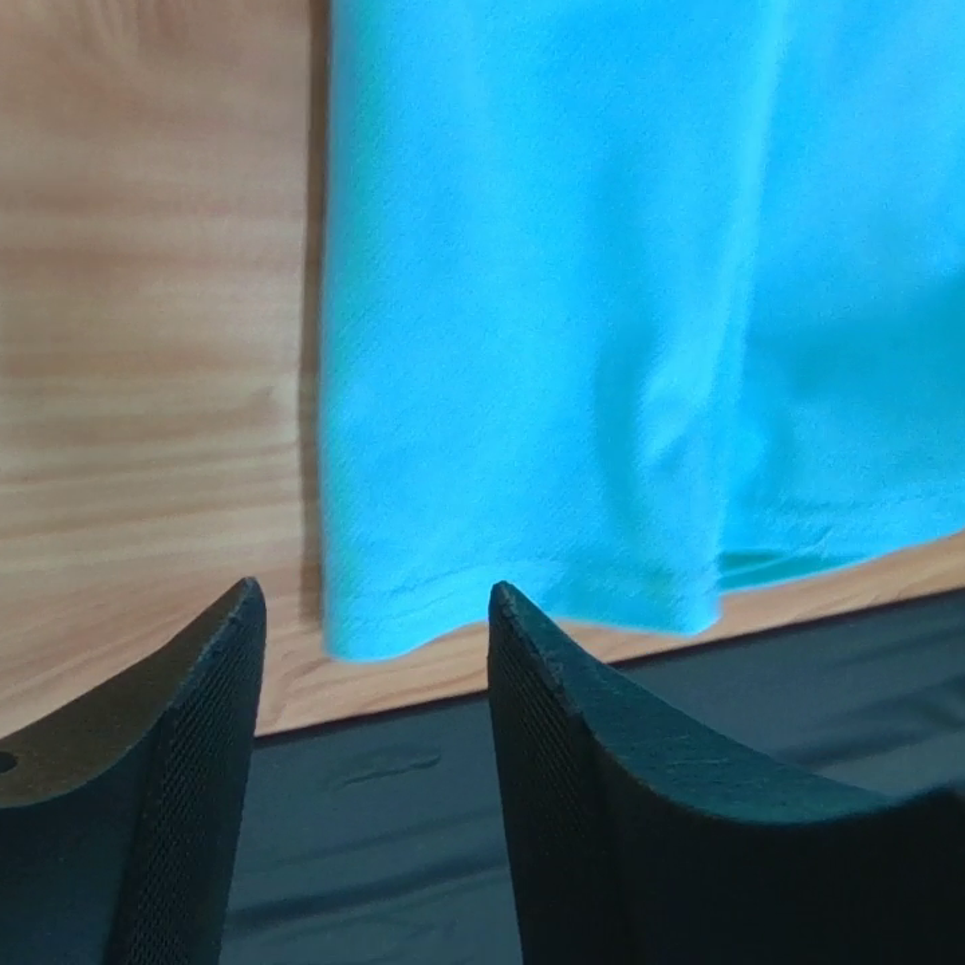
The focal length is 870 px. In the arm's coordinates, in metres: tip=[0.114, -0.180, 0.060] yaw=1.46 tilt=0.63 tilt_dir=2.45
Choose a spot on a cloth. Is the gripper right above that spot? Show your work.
Cloth: pixel (685, 393)
Spot straight below the gripper: (279, 487)
Offset right in the picture ~ 0.103 m
Offset up in the picture ~ 0.017 m
Picture right, in the arm's axes = (cos(yaw), sin(yaw)) = (cos(1.46), sin(1.46)) = (0.111, 0.994)
Picture up, in the arm's axes = (-sin(yaw), cos(yaw)) = (-0.994, 0.111)
Move = offset right * picture right + offset up * picture up = 0.103 * (0.111, 0.994) + 0.017 * (-0.994, 0.111) = (-0.005, 0.104) m
Goal = tip + move = (0.114, -0.180) + (-0.005, 0.104) = (0.109, -0.076) m
Length of the move = sqrt((-0.005)**2 + 0.104**2) = 0.104 m
Lined up (within 0.02 m)? 0.104 >= 0.02, so no
